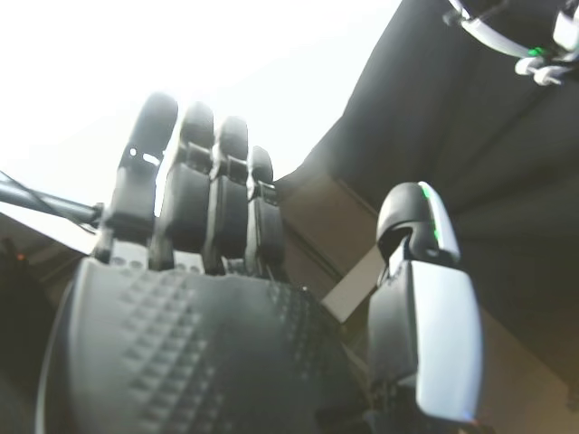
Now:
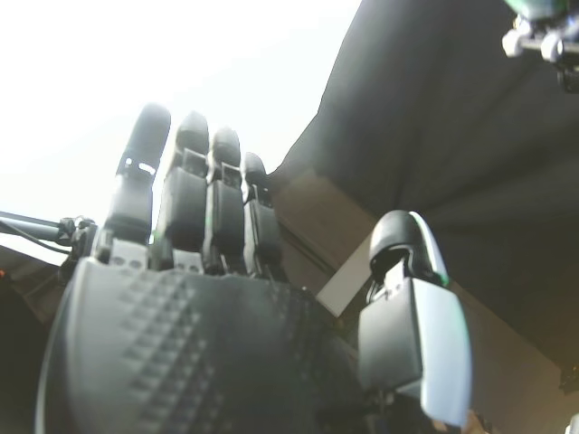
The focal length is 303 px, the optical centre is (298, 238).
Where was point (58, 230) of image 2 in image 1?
[92, 213]
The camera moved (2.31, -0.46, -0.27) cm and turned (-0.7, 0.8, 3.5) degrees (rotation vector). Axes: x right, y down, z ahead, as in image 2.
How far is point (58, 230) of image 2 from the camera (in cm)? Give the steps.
Same point in image 1: (92, 213)
Lens distortion: too large to triangulate
Estimated depth ≈ 21.6 cm
